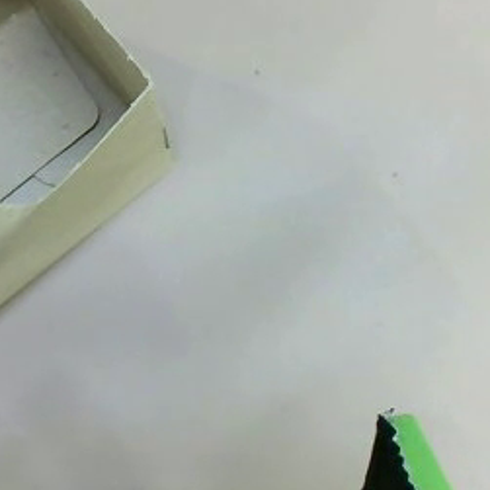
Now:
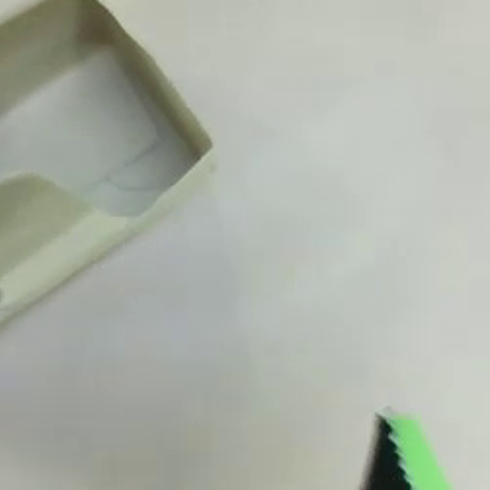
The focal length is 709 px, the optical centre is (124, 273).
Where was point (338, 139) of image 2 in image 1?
[343, 104]
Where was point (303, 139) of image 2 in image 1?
[295, 106]
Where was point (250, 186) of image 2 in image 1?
[228, 174]
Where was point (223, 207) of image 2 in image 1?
[192, 206]
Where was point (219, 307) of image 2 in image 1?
[195, 343]
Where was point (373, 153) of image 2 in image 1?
[392, 119]
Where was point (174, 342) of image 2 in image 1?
[136, 395]
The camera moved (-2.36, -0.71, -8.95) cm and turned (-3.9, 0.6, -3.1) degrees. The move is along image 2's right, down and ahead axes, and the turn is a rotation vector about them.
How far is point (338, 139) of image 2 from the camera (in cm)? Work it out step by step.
Match in image 1: (343, 104)
Lens distortion: too large to triangulate
Estimated depth ≈ 31.6 cm
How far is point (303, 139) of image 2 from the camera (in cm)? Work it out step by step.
Match in image 1: (295, 106)
Lens distortion: too large to triangulate
Estimated depth ≈ 31.9 cm
